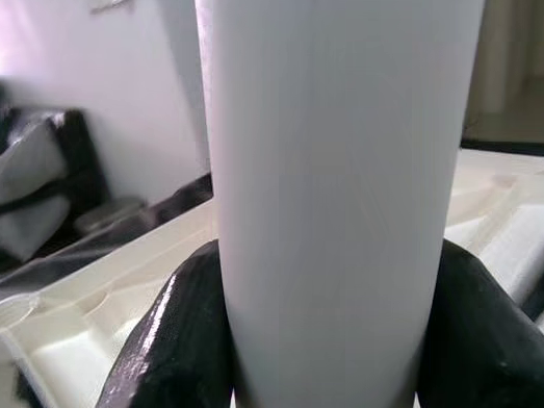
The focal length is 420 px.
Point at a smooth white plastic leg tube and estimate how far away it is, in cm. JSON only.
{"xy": [342, 73], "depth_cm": 5.2}
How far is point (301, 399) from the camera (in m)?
0.065
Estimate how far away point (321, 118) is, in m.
0.053
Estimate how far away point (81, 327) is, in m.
0.338
